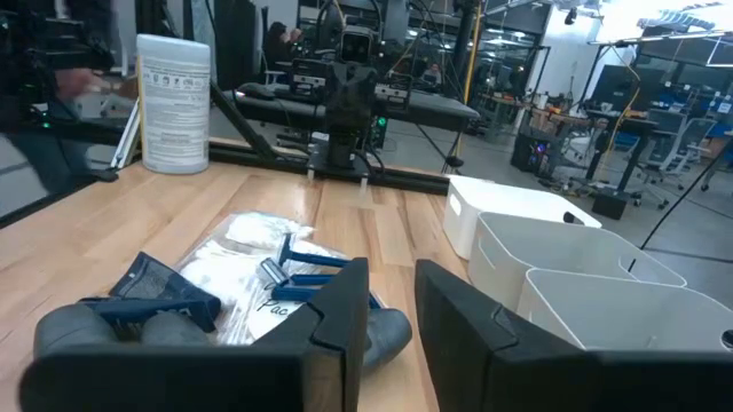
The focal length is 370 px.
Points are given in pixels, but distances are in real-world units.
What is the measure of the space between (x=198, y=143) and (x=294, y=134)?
425mm

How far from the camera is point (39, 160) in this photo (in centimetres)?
56.3

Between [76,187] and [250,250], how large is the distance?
0.313 m

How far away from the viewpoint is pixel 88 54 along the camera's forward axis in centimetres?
68.2

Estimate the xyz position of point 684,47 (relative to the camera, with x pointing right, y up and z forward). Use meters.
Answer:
(3.528, 1.711, 4.024)

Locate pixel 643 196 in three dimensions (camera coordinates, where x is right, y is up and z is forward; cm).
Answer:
(289.7, 7.2, 379.1)

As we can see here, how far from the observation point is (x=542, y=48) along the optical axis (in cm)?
458.5

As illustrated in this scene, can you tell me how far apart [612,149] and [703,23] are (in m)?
1.733

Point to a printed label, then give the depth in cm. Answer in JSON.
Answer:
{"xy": [175, 104], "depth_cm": 55.7}

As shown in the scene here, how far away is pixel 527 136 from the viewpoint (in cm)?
404.6

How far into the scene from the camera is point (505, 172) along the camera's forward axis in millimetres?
3855

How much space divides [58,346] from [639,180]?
479.0 centimetres

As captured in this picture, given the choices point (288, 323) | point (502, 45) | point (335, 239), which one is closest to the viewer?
point (288, 323)

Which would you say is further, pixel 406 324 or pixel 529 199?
pixel 529 199

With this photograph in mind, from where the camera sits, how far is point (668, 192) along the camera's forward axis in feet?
13.003

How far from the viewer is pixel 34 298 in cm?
30.2

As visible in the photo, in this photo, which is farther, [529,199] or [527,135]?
[527,135]

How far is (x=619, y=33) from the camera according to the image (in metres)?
4.294
